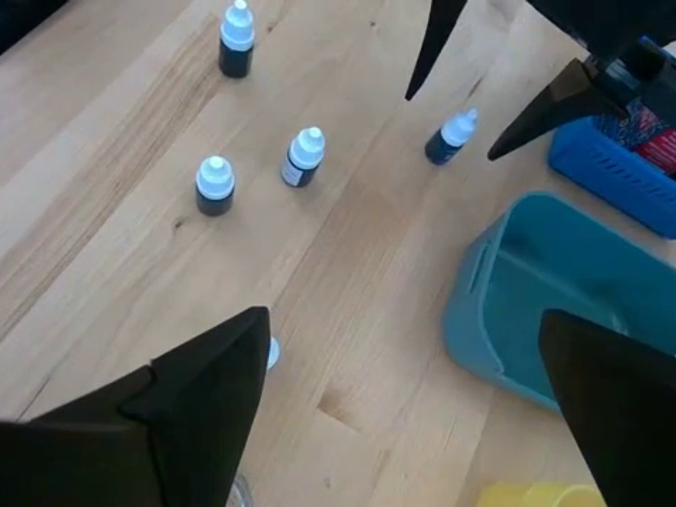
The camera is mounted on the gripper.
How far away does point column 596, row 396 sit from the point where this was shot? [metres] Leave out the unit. 0.082
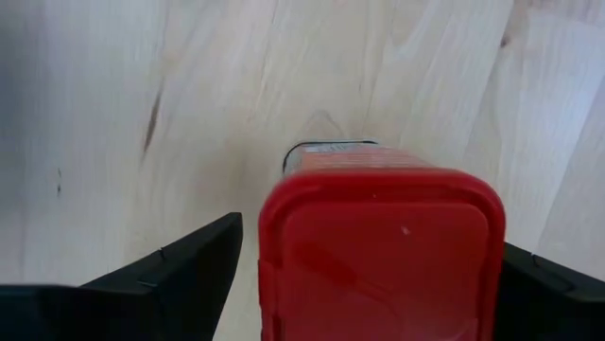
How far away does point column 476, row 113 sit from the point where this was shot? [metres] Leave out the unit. 0.132
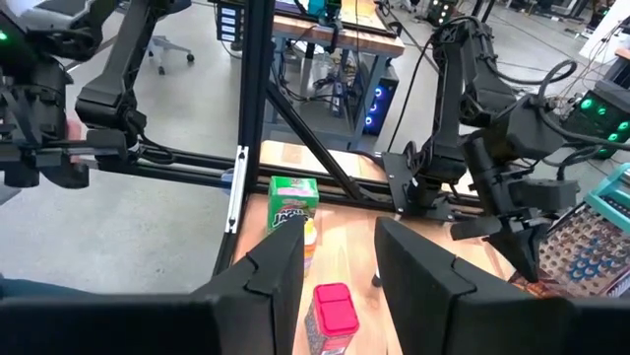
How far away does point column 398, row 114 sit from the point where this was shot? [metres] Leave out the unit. 2.789
